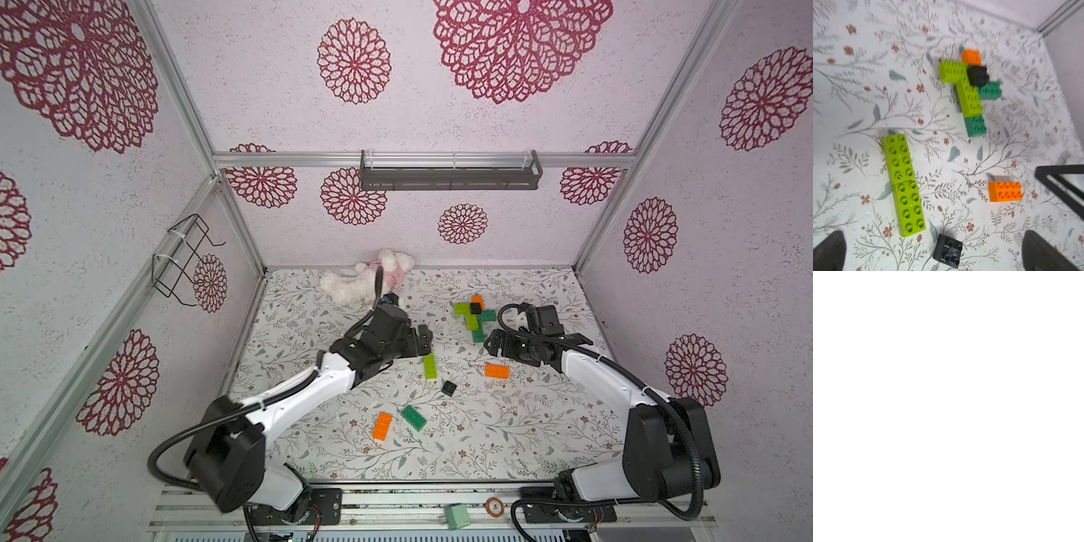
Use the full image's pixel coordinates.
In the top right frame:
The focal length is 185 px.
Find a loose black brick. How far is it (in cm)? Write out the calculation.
Pixel: (948, 250)
Opposite edges: (935, 246), (960, 255)
Span in pixels = sqrt((960 - 935)^2 + (255 - 246)^2) = 27 px
Actual span ≈ 3.9 cm
Distance = focal length * actual span / span in pixels = 185 * 3.9 / 27 = 26.7 cm
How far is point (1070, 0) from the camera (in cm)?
58.1
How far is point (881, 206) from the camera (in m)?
0.254
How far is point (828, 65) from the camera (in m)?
0.273
